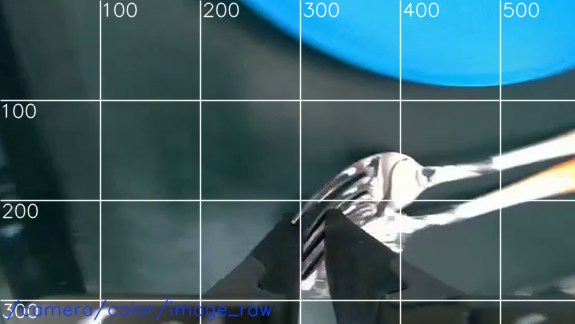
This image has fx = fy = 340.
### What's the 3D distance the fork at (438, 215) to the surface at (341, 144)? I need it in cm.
5.2

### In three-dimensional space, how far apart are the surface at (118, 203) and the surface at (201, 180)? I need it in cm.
2.9

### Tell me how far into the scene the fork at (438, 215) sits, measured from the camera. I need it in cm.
13.9

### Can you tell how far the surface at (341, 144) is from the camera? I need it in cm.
12.7

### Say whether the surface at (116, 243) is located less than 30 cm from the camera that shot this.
yes

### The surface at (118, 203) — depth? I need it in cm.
11.4

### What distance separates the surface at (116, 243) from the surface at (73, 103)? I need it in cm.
4.9

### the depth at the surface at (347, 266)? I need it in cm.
7.6

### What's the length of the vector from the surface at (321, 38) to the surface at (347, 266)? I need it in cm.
6.6

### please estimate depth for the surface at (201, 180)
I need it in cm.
11.7

